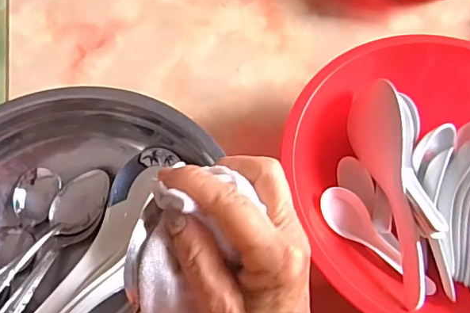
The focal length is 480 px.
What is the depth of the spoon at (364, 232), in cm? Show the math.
Edges: (328, 188), (424, 298)
Physical size across the view ≈ 11.8 cm
Apparent size = √((424 − 328)² + (298 − 188)²) = 146 px
Distance from the camera = focal length × physical size / apparent size = 480 × 11.8 / 146 = 38.8 cm
